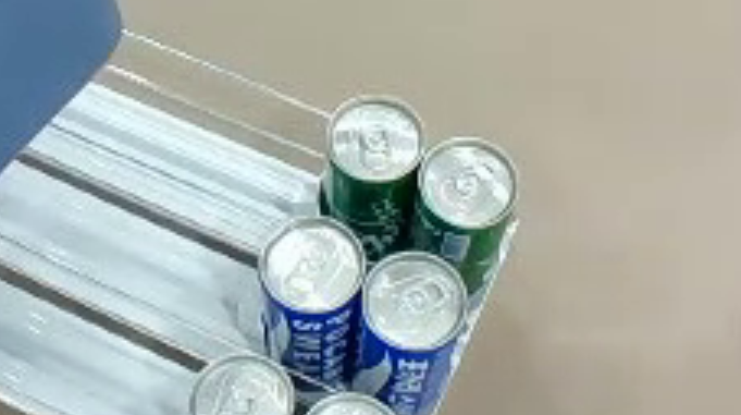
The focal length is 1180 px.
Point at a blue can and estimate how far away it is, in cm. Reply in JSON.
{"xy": [311, 266], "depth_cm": 57.1}
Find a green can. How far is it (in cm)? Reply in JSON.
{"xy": [465, 181], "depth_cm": 58.9}
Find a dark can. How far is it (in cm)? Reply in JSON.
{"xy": [377, 135], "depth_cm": 60.3}
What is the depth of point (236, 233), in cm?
73.0
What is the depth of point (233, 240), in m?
0.73
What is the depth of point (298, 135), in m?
0.77
